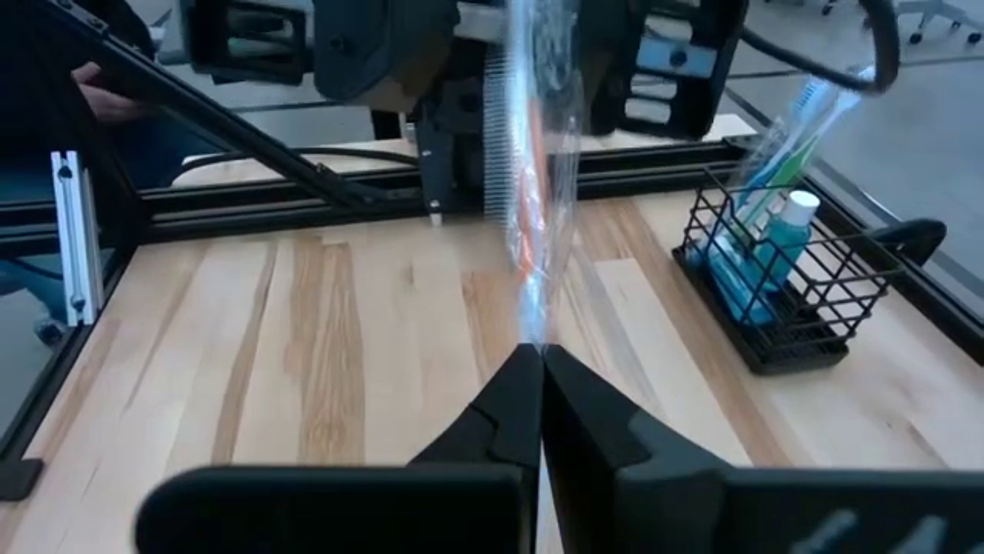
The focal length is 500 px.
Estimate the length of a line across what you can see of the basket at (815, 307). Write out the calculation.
Physical size: about 19.7 cm
Edge pixels: (694, 207), (850, 336)
Apparent size = sqrt((850 - 694)^2 + (336 - 207)^2) = 202 px
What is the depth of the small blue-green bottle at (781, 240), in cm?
38.6
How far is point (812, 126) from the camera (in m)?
0.378
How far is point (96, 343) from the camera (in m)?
0.412
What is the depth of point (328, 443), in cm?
34.9
